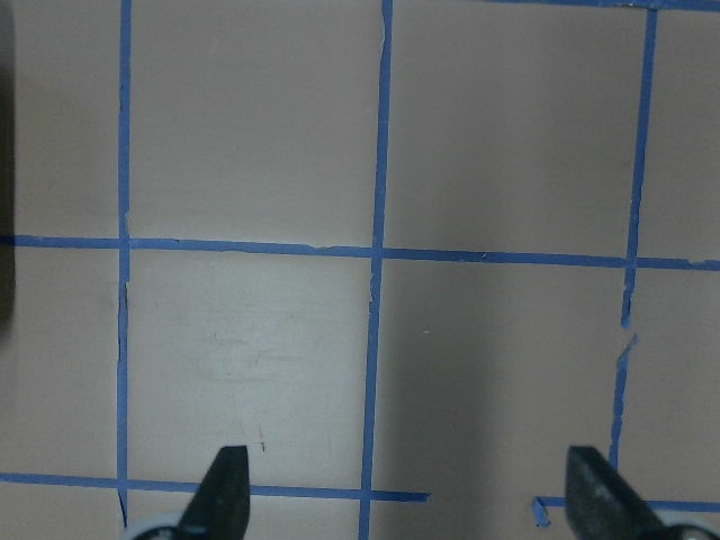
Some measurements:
What distance is pixel 286,431 from the camera at (centimeters)? Answer: 52.3
How far is pixel 198,447 from where the picture was taken (centimeters)? Answer: 52.5
Estimate the camera's range to pixel 599,174. Give it in centimeters. Answer: 49.2
From this vantage point, how far off is pixel 291,358 (centimeters)? Answer: 51.6
Camera-to-pixel 269,198 range (centimeters)? Answer: 49.7
does pixel 258,248 sit further than 100cm away from the lens
(yes/no) Answer: No.
